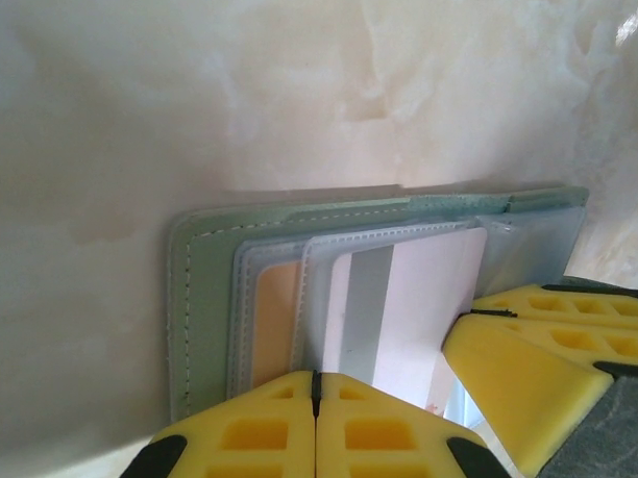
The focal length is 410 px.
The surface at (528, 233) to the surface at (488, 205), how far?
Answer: I'd say 1.0 inches.
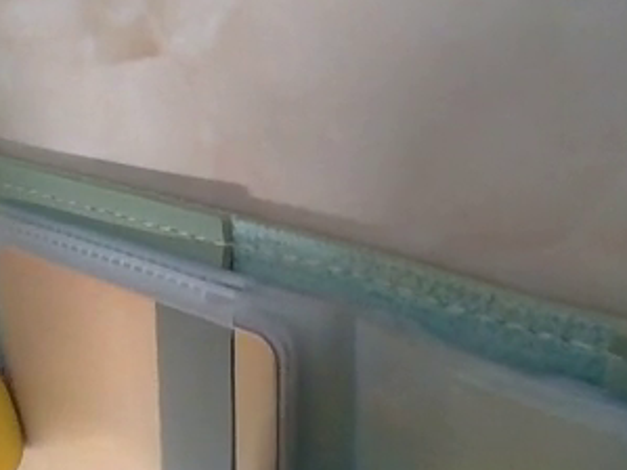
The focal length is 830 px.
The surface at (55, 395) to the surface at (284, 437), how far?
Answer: I'd say 1.8 inches.
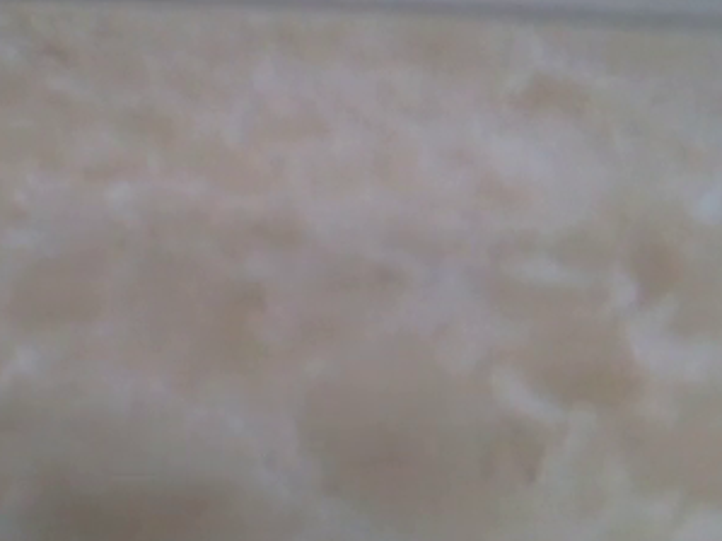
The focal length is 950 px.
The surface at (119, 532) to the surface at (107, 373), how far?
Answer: I'd say 2.2 inches.
